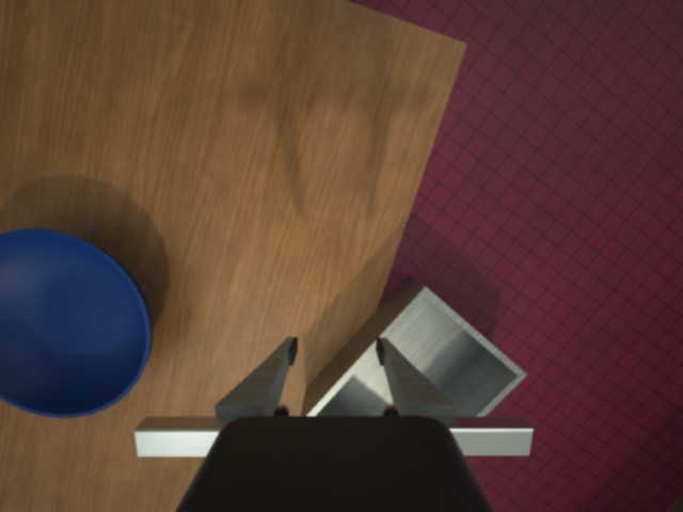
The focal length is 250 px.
The gripper tips — how far from the bowl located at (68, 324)? Answer: 217 millimetres
Determine whether the gripper is lined up with the tray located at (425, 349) to a tolerance of 35 millimetres. Yes or no? Answer: no
find the forward offset of the tray from the fingertips along the gripper's axis Answer: 54 millimetres
